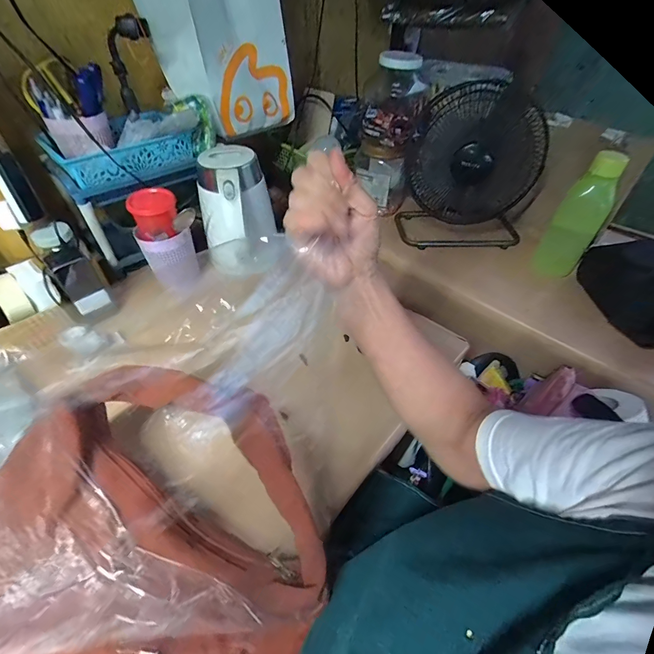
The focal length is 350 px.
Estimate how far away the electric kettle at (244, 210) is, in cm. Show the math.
Edge pixels: (221, 144), (250, 273)
True size ≈ 25.4 cm
Size in the image = √((250 − 221)² + (273 − 144)²) = 132 px
Depth = focal length × true size ÷ size in the image = 350 × 25.4 ÷ 132 = 67.3 cm
